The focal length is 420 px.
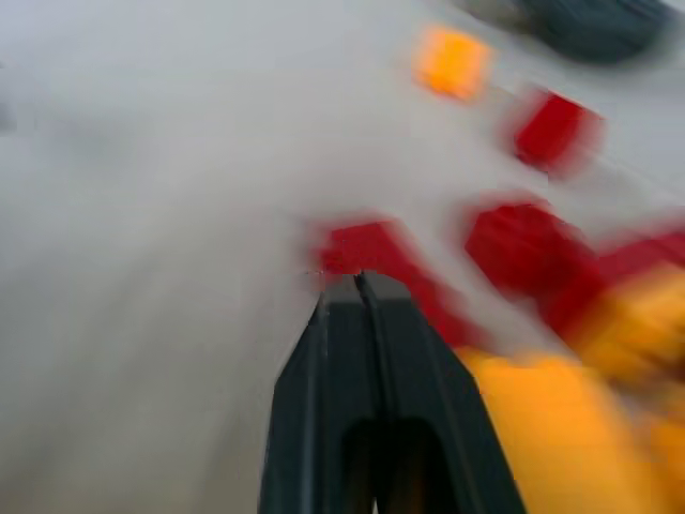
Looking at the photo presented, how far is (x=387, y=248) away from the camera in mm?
144

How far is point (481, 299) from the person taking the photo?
15.5cm

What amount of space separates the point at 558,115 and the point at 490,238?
9.2cm

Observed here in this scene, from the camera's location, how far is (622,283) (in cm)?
13.1

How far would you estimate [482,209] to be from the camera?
16.6 cm

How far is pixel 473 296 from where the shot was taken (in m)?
0.156

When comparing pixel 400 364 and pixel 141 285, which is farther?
pixel 141 285

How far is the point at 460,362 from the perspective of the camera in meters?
0.066

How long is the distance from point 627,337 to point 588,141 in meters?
0.134

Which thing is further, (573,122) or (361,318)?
(573,122)

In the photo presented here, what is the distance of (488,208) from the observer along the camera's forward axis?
0.541 ft

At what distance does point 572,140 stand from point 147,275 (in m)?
0.199

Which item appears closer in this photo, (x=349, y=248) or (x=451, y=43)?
(x=349, y=248)

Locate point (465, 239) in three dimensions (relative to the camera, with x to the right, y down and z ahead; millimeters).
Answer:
(52, -7, 171)

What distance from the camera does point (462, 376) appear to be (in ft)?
0.210

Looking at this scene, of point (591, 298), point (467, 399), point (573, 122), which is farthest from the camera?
point (573, 122)

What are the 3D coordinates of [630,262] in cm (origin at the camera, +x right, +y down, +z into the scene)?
(9.7, 0.2, 13.7)

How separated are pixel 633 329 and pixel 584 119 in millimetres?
118

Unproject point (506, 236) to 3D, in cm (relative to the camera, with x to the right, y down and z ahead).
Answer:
(6.3, -0.8, 15.6)

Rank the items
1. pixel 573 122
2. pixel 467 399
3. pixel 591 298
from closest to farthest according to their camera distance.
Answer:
pixel 467 399 < pixel 591 298 < pixel 573 122

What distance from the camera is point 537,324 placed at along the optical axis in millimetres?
151

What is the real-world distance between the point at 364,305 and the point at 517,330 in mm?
99
